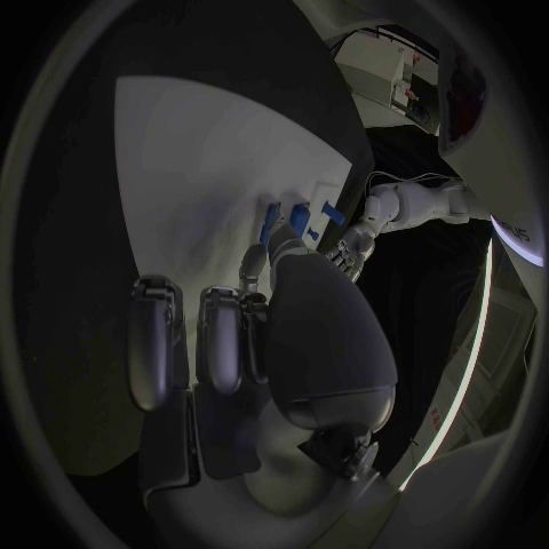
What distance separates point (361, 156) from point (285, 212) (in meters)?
0.323

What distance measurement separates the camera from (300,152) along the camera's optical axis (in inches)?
6.01

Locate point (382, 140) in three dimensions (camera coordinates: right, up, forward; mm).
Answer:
(821, 791, 792)

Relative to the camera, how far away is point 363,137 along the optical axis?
0.270 m

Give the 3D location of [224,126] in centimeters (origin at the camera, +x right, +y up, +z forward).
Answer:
(-3.1, 7.9, 8.2)

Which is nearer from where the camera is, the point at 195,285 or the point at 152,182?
the point at 152,182

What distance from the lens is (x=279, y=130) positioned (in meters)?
0.117

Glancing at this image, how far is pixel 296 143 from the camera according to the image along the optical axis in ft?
0.461

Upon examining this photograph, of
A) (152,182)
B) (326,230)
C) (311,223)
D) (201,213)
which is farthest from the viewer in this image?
(326,230)

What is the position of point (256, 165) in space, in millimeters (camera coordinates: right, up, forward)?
(-12, 76, 121)

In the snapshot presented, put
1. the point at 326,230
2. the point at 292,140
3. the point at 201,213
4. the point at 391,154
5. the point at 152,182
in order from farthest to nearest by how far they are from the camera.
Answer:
the point at 391,154
the point at 326,230
the point at 292,140
the point at 201,213
the point at 152,182

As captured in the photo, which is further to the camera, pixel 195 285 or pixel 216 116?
pixel 195 285

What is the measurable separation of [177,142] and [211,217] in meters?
0.055

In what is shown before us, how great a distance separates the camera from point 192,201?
3.76 inches

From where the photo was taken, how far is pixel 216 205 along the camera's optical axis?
4.46 inches

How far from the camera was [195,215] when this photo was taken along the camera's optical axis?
0.103m

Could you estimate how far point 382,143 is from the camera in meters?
0.798

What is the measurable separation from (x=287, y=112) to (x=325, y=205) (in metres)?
0.175

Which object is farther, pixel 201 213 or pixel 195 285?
pixel 195 285

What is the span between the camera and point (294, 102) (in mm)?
107

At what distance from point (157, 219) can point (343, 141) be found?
0.283 meters

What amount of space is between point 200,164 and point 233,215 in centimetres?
5.2

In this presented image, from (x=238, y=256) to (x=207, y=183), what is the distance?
0.081 metres
